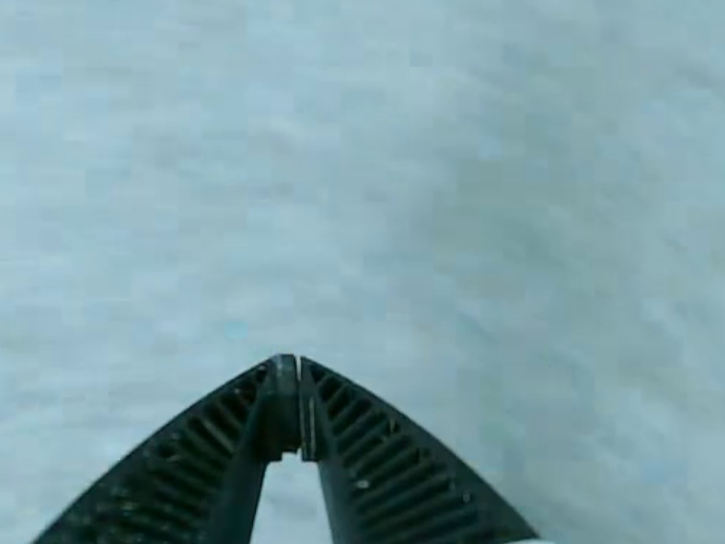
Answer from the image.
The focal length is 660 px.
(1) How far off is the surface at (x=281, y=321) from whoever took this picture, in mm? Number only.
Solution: 255
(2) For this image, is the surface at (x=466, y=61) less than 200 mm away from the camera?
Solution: Nope.
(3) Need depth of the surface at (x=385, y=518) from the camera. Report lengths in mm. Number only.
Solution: 88
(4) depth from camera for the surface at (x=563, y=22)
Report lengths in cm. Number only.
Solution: 28.5
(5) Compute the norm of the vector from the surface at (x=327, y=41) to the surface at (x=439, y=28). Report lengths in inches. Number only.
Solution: 1.9
